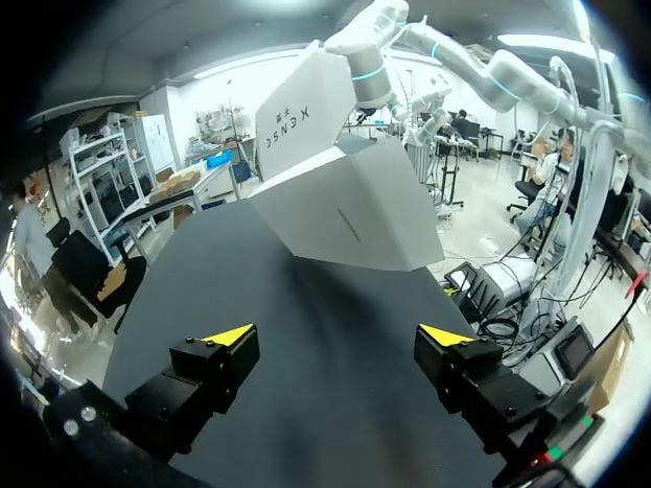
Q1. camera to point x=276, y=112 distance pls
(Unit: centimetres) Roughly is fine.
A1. 28 centimetres.

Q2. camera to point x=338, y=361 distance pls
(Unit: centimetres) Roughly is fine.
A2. 26 centimetres.

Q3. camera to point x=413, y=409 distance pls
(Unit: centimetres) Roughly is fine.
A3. 19 centimetres.

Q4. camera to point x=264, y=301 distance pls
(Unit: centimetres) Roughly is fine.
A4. 37 centimetres.

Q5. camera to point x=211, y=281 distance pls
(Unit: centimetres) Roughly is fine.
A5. 43 centimetres.

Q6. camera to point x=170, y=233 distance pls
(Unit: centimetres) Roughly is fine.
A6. 247 centimetres.

